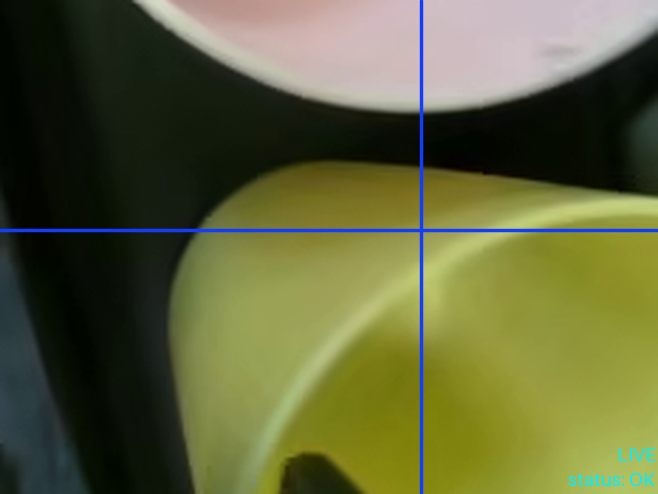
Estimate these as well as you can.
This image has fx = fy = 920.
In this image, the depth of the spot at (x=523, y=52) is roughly 10 cm.
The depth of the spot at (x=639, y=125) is 18 cm.
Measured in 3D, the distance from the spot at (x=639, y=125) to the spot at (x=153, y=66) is 9 cm.
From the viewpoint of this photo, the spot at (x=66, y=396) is 17 cm away.
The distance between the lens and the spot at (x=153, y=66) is 16 cm.
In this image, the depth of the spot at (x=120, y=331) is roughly 17 cm.
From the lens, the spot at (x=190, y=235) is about 17 cm away.
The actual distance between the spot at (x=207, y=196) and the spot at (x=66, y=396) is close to 5 cm.
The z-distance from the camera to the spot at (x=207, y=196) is 17 cm.
